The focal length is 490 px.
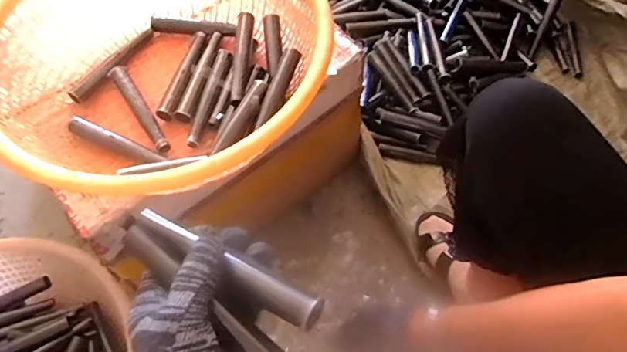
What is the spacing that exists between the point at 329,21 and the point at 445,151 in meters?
0.208

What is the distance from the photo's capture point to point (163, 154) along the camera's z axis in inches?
24.18

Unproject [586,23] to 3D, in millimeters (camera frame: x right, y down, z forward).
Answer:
(565, -316, 1023)

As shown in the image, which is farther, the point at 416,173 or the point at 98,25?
the point at 416,173

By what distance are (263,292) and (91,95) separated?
1.555ft

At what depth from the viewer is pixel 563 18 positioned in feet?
3.554

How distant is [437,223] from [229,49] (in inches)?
17.66

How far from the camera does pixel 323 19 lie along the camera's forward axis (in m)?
0.570

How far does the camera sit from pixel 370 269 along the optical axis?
0.813 m

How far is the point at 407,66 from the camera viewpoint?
3.203ft

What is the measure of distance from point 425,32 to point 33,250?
814 millimetres

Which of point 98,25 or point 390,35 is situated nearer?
point 98,25

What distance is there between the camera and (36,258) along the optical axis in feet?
2.514

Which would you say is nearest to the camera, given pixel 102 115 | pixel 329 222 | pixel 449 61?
pixel 102 115

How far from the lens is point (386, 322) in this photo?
2.524ft

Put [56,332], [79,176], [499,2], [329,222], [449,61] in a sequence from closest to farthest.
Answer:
[79,176] → [56,332] → [329,222] → [449,61] → [499,2]

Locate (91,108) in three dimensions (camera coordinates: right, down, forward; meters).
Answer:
(-0.297, -0.090, 0.661)

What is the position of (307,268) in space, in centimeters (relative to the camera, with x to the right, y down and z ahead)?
(-0.9, 15.1, 80.7)

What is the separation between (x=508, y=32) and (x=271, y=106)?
2.218 ft

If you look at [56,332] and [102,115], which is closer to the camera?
[102,115]

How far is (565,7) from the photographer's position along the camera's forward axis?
3.490 feet

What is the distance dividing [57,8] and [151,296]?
0.519m

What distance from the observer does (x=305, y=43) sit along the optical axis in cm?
64.8
